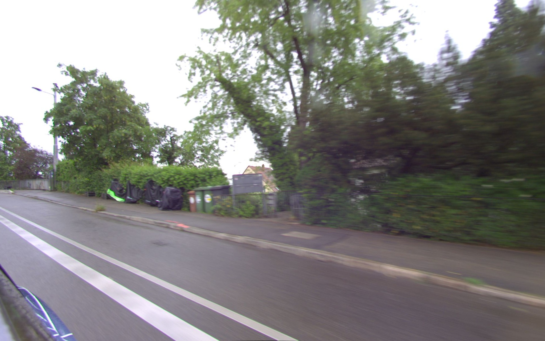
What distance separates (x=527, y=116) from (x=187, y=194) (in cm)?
1049

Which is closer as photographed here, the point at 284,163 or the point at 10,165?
the point at 284,163

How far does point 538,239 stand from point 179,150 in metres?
19.9

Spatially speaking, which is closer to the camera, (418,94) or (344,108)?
(418,94)

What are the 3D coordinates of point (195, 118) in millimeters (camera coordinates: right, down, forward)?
(-4156, -2868, 16239)

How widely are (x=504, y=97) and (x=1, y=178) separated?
4615cm

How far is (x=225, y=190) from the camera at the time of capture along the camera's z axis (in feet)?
34.3

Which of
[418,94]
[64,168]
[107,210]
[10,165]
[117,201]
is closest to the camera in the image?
[418,94]

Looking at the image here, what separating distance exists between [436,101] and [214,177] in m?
8.54

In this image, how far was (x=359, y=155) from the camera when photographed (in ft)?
25.3

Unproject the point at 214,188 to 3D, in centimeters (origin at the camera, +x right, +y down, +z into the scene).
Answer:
(-197, 68, 1035)

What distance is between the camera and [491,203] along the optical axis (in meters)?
5.66

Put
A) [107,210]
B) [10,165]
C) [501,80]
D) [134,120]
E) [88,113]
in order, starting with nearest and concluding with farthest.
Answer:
[501,80]
[107,210]
[88,113]
[134,120]
[10,165]

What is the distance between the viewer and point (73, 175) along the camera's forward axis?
21.0 meters

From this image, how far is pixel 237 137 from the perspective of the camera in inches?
508

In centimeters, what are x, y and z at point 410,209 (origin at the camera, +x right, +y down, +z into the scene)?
(321, 88, 643)

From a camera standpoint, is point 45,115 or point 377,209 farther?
point 45,115

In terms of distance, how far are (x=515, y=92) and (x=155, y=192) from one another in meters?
12.4

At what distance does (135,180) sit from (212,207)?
5.45 meters

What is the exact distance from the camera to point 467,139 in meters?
5.54

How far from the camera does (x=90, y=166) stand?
1880 cm

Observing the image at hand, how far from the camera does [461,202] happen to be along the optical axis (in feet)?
18.8

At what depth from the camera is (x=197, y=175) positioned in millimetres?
12506
